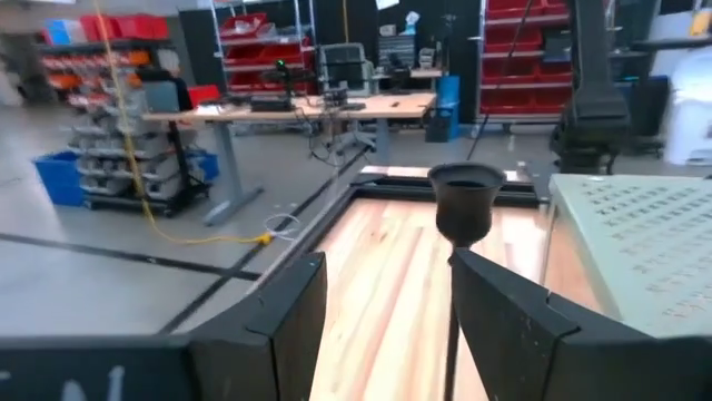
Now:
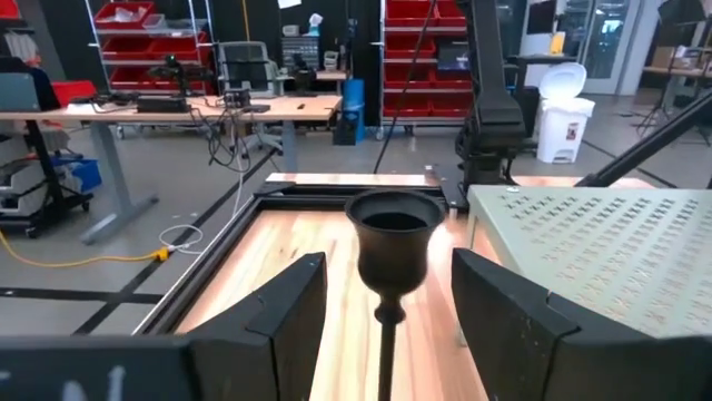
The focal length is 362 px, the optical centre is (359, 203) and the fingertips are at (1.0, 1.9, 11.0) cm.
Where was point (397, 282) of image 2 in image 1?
[463, 237]
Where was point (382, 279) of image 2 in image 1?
[452, 233]
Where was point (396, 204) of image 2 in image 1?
[466, 174]
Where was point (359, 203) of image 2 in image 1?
[436, 174]
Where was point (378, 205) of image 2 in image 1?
[452, 175]
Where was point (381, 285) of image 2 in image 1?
[451, 236]
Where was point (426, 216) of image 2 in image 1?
[489, 183]
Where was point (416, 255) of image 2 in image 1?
[480, 215]
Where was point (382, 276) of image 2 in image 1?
[452, 229]
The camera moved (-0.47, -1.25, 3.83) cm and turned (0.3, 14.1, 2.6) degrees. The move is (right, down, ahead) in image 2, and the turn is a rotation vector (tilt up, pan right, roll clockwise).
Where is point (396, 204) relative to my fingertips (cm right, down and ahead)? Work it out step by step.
Same point in image 1: (466, 174)
Lens distortion: small
Without the rotation = (466, 174) rotated by (-0.3, -14.1, -2.6) degrees = (373, 174)
Disparity in y = 174 - 204 = -30 px
Pixels from centre = 174 - 203 = -29 px
Depth = (focal length * move down - pixels from centre * move ahead) / disparity = (362 * (-1.25) - (-29) * 3.83) / (-30) = (-452.5 - (-111.07)) / (-30) = -341.43 / (-30) = 11.4 cm
Right of the camera = (x - centre x) * depth / focal length = (396 - 359) * 11.4 / 362 = 1.2 cm
Down from the camera = (y - centre y) * depth / focal length = (204 - 203) * 11.4 / 362 = 0.0 cm
Offset = (right, down, depth) - fingertips = (1.2, 0.0, 11.4) - (1.0, 1.9, 11.0) = (0.2, -1.9, 0.4) cm
Is that point where the fingertips would close? maybe
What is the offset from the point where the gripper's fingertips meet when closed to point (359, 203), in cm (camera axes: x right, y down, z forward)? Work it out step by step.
Same point in image 1: (436, 174)
Lens distortion: small
Without the rotation = (436, 174) rotated by (-0.3, -14.1, -2.6) degrees = (344, 175)
Disparity in y = 175 - 203 = -28 px
Pixels from centre = 175 - 203 = -28 px
Depth = (focal length * move down - pixels from centre * move ahead) / disparity = (362 * (-1.25) - (-28) * 3.83) / (-28) = (-452.5 - (-107.24)) / (-28) = -345.26 / (-28) = 12.3 cm
Right of the camera = (x - centre x) * depth / focal length = (359 - 359) * 12.3 / 362 = 0.0 cm
Down from the camera = (y - centre y) * depth / focal length = (203 - 203) * 12.3 / 362 = 0.0 cm
Offset = (right, down, depth) - fingertips = (0.0, 0.0, 12.3) - (1.0, 1.9, 11.0) = (-1.0, -1.9, 1.3) cm
Is that point where the fingertips would close? no
